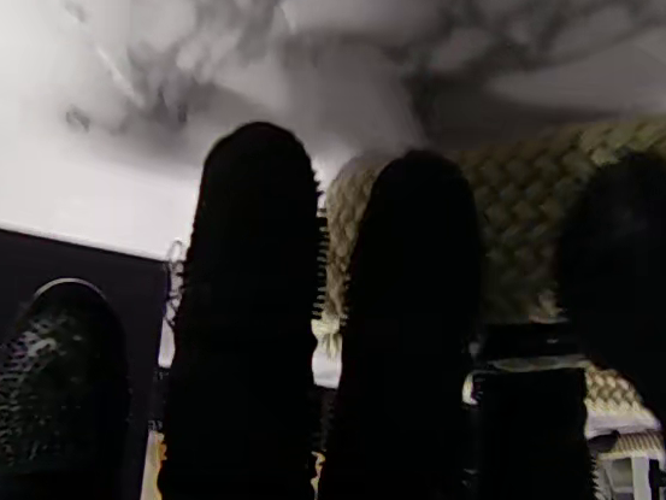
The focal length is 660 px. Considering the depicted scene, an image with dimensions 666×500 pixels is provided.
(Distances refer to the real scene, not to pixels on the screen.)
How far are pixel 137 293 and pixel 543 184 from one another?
0.402 feet

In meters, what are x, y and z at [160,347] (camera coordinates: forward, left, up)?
(0.188, 0.049, -0.028)

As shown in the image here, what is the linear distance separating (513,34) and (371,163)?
0.136ft

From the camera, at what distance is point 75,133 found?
0.415 feet

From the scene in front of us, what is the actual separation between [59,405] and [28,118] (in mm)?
55

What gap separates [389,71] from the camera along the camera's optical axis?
0.103 metres

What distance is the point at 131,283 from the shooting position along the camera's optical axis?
0.186 meters

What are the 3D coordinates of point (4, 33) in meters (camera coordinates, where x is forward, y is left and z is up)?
(0.100, 0.048, 0.032)

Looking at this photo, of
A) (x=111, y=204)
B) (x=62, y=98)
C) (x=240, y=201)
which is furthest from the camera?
(x=111, y=204)

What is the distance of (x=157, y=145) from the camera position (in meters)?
0.130

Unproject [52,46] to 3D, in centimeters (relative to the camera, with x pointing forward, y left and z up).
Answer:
(10.3, 4.2, 3.1)

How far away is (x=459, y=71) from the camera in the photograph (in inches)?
4.03

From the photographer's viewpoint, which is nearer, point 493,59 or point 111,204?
point 493,59

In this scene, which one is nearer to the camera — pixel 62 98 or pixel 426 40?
pixel 426 40

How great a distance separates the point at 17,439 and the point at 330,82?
0.072 meters

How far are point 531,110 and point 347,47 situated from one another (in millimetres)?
34

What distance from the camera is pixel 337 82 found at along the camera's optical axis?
10.7 cm

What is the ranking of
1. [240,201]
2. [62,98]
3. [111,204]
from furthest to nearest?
[111,204], [62,98], [240,201]

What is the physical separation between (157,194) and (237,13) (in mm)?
66

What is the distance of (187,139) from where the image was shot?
0.127m

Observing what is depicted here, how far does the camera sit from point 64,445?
3.83 inches

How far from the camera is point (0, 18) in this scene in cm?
9.7

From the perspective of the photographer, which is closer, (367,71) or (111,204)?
(367,71)
